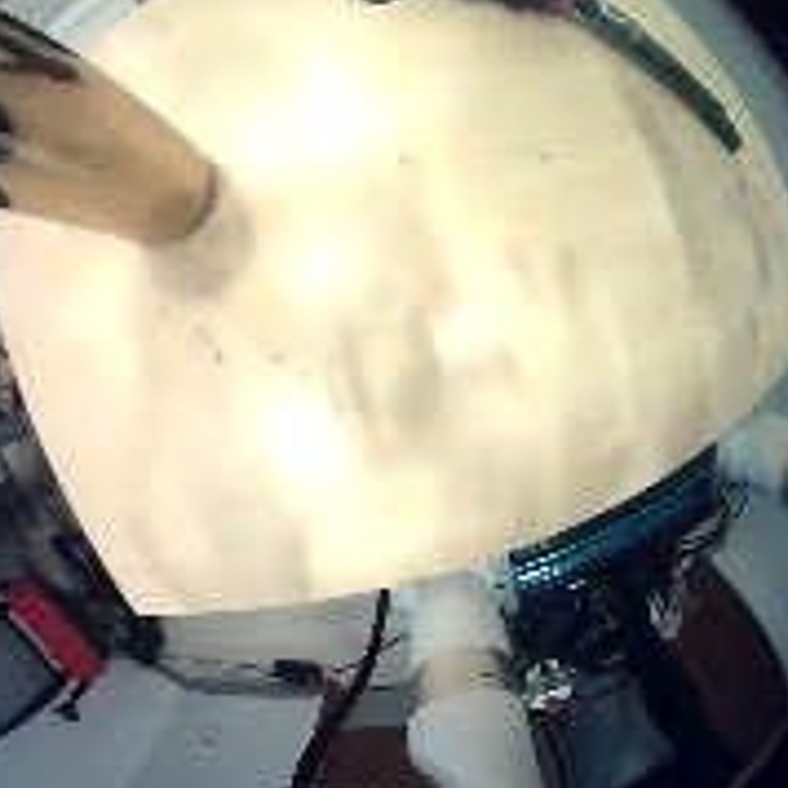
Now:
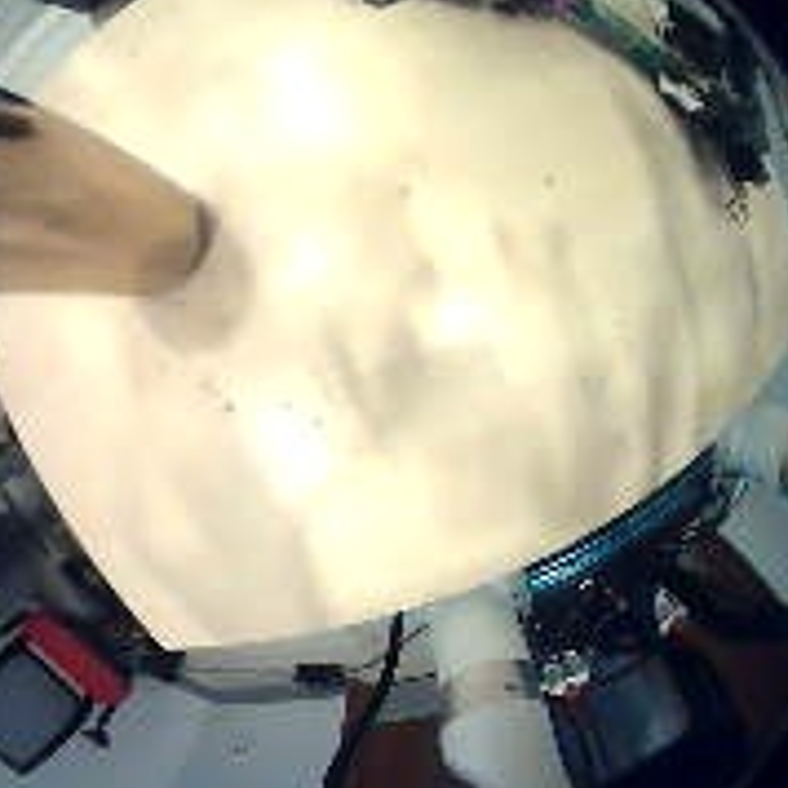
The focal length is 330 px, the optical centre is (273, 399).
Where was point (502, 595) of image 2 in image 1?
[485, 581]
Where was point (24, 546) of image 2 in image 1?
[17, 517]
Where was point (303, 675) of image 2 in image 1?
[279, 670]
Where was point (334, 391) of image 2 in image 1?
[327, 351]
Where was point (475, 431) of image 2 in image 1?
[464, 402]
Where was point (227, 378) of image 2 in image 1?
[223, 330]
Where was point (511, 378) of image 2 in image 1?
[502, 351]
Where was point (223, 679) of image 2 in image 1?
[198, 669]
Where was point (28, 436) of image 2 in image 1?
[30, 384]
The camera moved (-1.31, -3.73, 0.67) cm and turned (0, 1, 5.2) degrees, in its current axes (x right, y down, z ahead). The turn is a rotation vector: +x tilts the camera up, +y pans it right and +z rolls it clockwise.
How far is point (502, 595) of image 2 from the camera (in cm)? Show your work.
Same point in image 1: (485, 581)
Lens distortion: too large to triangulate
Depth ≈ 27.4 cm
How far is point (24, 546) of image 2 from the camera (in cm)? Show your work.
Same point in image 1: (17, 517)
Lens distortion: too large to triangulate
Depth ≈ 163.9 cm
